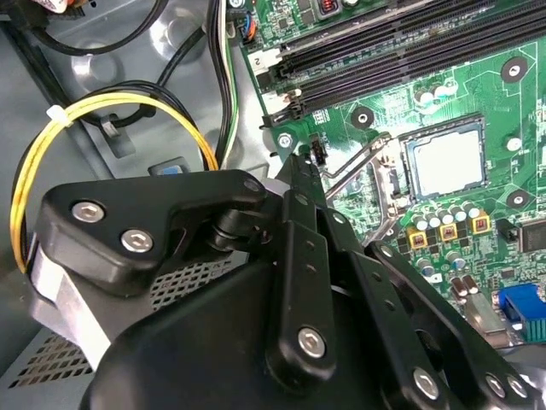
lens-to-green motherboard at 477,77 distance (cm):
16.5
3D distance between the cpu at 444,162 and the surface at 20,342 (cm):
21.1
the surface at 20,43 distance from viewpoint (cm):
17.1
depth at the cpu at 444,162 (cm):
17.9
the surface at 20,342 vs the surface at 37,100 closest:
surface at 20,342
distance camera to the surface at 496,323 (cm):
20.3
